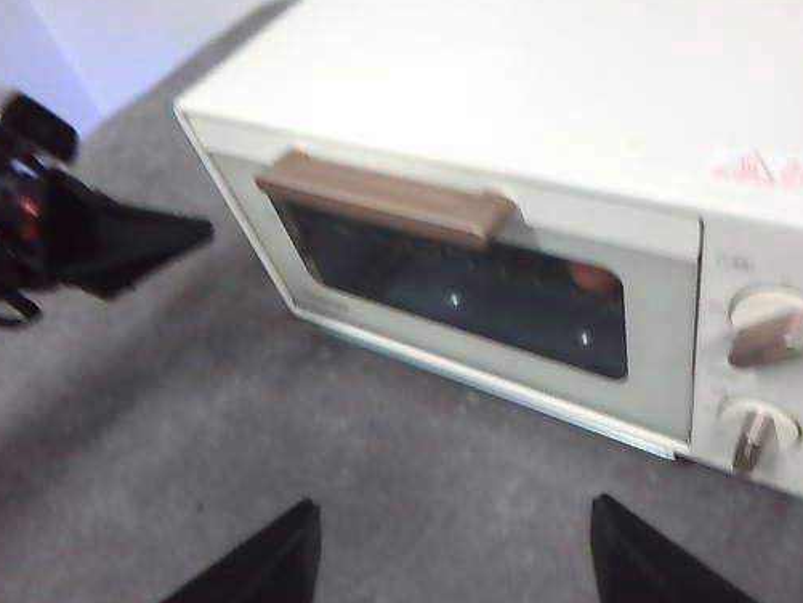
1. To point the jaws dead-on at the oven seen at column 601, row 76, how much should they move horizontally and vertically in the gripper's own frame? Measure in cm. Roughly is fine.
Right by 7cm, up by 7cm.
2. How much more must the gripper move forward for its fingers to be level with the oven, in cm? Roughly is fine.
24cm.
